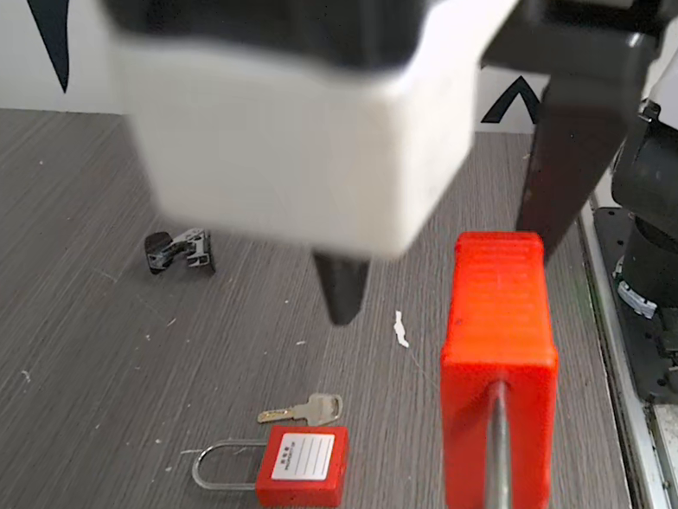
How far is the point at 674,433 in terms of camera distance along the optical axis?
1.120 ft

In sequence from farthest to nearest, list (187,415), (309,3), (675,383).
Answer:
1. (187,415)
2. (675,383)
3. (309,3)

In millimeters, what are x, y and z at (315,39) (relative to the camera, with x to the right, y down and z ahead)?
(-1, -16, 49)

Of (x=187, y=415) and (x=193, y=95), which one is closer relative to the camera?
(x=193, y=95)

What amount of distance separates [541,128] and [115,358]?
39.7cm

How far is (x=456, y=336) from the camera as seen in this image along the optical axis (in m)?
0.104

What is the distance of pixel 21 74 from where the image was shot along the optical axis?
0.793 meters

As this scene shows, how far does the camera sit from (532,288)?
11.3 centimetres

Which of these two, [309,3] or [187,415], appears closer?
[309,3]

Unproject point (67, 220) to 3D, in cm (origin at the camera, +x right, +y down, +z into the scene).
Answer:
(-22.3, -3.0, 58.4)

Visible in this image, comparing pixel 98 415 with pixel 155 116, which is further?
pixel 98 415

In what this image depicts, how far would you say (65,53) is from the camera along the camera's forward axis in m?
0.764

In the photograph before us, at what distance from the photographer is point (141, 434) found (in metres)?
0.408

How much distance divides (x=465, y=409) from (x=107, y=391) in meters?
0.379

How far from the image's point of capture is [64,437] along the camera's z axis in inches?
16.35

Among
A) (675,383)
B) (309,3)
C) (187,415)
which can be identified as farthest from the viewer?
(187,415)

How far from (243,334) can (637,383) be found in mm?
285

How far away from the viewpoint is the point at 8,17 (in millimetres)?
751

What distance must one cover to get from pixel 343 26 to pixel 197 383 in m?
0.406

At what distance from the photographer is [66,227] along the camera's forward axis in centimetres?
57.6

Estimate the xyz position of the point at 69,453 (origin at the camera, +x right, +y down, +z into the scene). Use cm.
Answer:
(-15.2, 11.1, 40.6)

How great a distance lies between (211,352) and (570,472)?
0.260m
